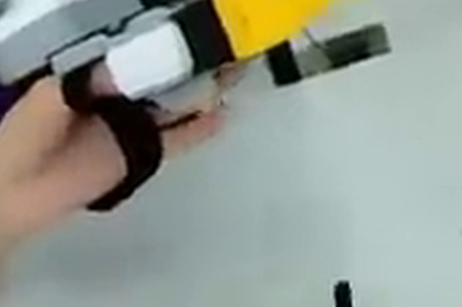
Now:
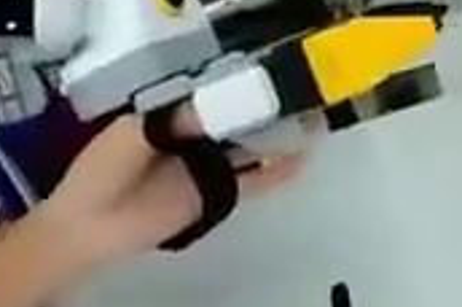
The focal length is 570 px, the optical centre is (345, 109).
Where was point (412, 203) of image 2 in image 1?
[343, 160]
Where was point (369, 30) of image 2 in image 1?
out of view
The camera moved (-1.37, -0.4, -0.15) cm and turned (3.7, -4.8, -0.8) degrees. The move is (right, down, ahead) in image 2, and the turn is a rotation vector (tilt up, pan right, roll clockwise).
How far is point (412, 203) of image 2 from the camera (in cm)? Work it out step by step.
Same point in image 1: (343, 160)
Lens distortion: small
Corrected for the turn = (343, 160) rotated by (-3.7, 4.8, 0.8) degrees = (390, 198)
Parallax in x = 390 - 412 = -22 px
Pixels from centre = 390 - 345 = 45 px
Depth = (focal length * move right - pixels from centre * move ahead) / parallax = (570 * (-1.37) - 45 * (-0.15)) / (-22) = (-780.9 - (-6.75)) / (-22) = -774.15 / (-22) = 35.2 cm
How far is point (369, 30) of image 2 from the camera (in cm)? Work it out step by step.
Same point in image 1: out of view, so can't triangulate
Estimated depth ~ 21.1 cm
